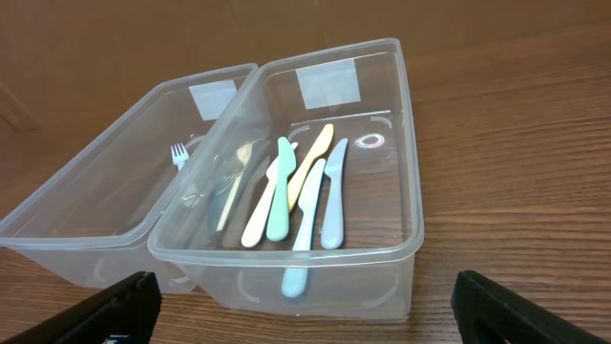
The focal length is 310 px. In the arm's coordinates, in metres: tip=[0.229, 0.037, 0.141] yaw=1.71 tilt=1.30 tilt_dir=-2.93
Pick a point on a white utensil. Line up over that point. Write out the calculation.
White utensil: pixel (293, 287)
Where the gripper would land: below the picture
Offset right in the picture ≈ -0.031 m
Offset up in the picture ≈ 0.057 m
Picture right, in the arm's axes = (cos(yaw), sin(yaw)) = (cos(1.71), sin(1.71)) = (-0.139, 0.990)
Picture up, in the arm's axes = (-sin(yaw), cos(yaw)) = (-0.990, -0.139)
Move = offset right × picture right + offset up × picture up = -0.031 × (-0.139, 0.990) + 0.057 × (-0.990, -0.139) = (-0.052, -0.039) m
Target = tip + move = (0.229, 0.037) + (-0.052, -0.039) = (0.177, -0.002) m
Length of the move = √((-0.052)² + (-0.039)²) = 0.065 m
Lined up before moving (within 0.02 m)? 0.065 ≥ 0.02, so no
